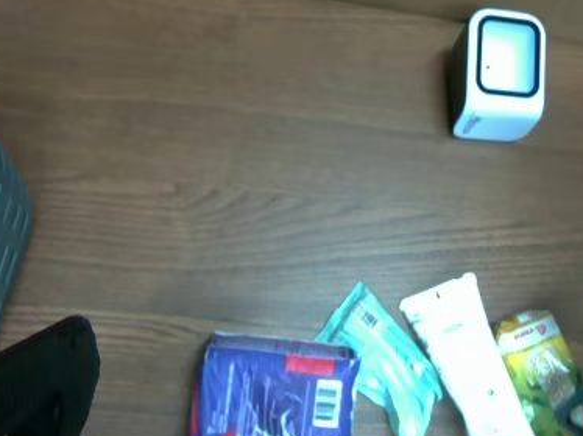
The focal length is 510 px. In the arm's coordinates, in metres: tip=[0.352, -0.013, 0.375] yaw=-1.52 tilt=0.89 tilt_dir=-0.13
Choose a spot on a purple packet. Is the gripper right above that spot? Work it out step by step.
Purple packet: pixel (275, 399)
Where the gripper would land: (258, 374)
Offset right in the image: about 0.014 m
Offset up in the image: about -0.017 m
Image right, in the arm's axes = (cos(yaw), sin(yaw)) = (cos(-1.52), sin(-1.52)) = (0.051, -0.999)
Image up, in the arm's axes = (-sin(yaw), cos(yaw)) = (0.999, 0.051)
Move = offset right * image right + offset up * image up = 0.014 * (0.051, -0.999) + (-0.017) * (0.999, 0.051) = (-0.016, -0.015) m
Target = tip + move = (0.352, -0.013) + (-0.016, -0.015) = (0.336, -0.028) m
Distance to move = sqrt((-0.016)^2 + (-0.015)^2) = 0.022 m
Lined up (within 0.02 m)? 0.022 >= 0.02, so no
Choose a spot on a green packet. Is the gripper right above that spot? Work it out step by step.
Green packet: pixel (399, 377)
Where the gripper would land: (258, 374)
Offset right in the image: about 0.122 m
Offset up in the image: about 0.000 m
Image right, in the arm's axes = (cos(yaw), sin(yaw)) = (cos(-1.52), sin(-1.52)) = (0.051, -0.999)
Image up, in the arm's axes = (-sin(yaw), cos(yaw)) = (0.999, 0.051)
Move = offset right * image right + offset up * image up = 0.122 * (0.051, -0.999) + 0.000 * (0.999, 0.051) = (0.006, -0.122) m
Target = tip + move = (0.352, -0.013) + (0.006, -0.122) = (0.358, -0.135) m
Distance to move = sqrt(0.006^2 + (-0.122)^2) = 0.122 m
Lined up (within 0.02 m)? 0.122 >= 0.02, so no
